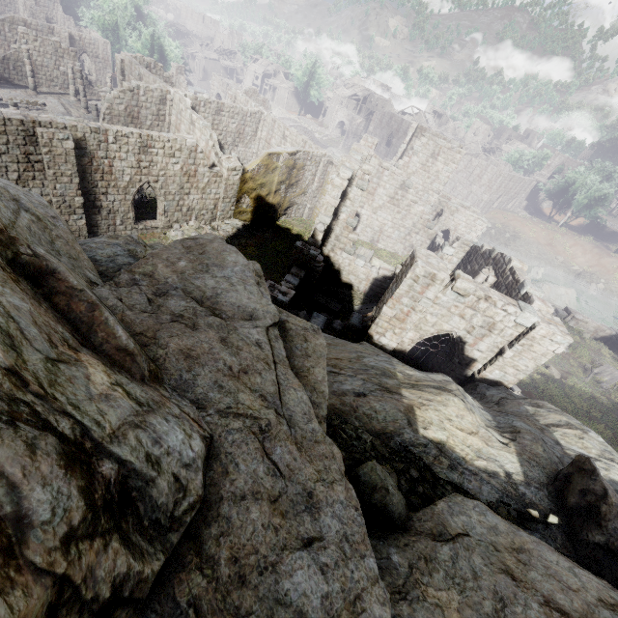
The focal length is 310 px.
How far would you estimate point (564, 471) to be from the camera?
5906 millimetres

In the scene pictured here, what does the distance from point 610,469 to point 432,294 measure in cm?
618

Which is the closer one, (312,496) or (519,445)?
(312,496)

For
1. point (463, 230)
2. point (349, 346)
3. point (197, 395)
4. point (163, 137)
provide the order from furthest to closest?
1. point (463, 230)
2. point (163, 137)
3. point (349, 346)
4. point (197, 395)

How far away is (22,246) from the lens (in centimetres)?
296

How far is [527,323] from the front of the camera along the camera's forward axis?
1077 cm

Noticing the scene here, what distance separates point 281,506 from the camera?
8.58 feet

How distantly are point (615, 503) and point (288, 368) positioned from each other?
233 inches

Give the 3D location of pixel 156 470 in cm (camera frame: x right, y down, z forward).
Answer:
(-102, 109, 208)

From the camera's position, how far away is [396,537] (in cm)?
354

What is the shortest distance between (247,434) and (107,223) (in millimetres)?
21301

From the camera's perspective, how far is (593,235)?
60312 mm

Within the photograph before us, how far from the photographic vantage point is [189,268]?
479cm

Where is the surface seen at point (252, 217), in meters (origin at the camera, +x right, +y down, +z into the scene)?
(-4.85, -7.83, 26.52)

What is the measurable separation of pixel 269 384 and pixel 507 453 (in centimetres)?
553

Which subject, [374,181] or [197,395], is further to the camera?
[374,181]

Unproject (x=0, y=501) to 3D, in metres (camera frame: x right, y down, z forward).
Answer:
(-1.23, 0.77, 1.23)

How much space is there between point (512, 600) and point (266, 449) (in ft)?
9.73

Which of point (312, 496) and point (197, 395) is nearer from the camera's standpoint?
point (312, 496)

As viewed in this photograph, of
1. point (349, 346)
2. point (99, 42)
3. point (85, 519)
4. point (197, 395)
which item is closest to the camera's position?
point (85, 519)

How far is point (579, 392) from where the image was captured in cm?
2052

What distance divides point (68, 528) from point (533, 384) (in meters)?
25.0

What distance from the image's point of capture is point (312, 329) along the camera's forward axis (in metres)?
5.25
